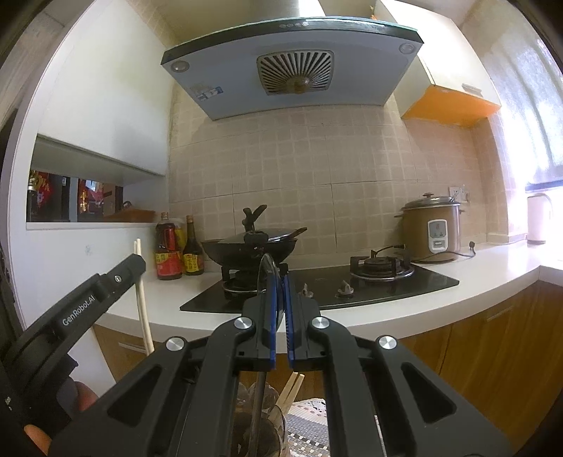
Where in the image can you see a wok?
(252, 248)

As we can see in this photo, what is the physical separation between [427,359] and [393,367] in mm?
504

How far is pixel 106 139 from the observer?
0.566 meters

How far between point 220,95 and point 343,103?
23.39 inches

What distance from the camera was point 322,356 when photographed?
65mm

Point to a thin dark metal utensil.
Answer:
(263, 271)

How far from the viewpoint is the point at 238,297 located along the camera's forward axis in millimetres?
576

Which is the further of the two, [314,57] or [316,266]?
[316,266]

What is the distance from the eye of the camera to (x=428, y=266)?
25.48 inches

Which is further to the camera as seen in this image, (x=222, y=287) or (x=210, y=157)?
(x=210, y=157)

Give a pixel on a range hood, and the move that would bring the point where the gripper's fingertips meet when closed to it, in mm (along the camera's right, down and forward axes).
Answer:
(292,67), offset (47, -660, 536)

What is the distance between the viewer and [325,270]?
798mm

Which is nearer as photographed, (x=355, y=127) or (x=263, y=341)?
(x=263, y=341)

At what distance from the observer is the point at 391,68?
599 mm

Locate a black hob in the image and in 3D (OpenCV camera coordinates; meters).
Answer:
[327,288], at (0.134, 0.168, 0.581)

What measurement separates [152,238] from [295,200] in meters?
0.679

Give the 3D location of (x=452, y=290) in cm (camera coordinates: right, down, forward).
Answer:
(41.8, 15.0, 38.7)

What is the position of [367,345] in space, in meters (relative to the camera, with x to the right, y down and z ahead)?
(0.032, 0.043, 0.067)

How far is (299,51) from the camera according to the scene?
0.587 m

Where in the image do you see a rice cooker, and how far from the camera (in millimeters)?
[431, 232], 654 millimeters

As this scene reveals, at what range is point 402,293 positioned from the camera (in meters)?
0.452

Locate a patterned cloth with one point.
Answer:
[310, 422]

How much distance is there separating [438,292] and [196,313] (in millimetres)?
587
